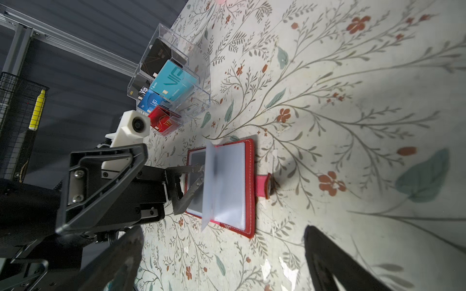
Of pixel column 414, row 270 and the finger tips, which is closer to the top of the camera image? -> The finger tips
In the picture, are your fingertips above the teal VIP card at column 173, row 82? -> No
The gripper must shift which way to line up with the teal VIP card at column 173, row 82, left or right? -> Left
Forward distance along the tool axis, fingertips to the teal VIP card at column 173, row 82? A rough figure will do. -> 249 millimetres
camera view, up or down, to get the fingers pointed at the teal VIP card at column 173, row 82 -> Up
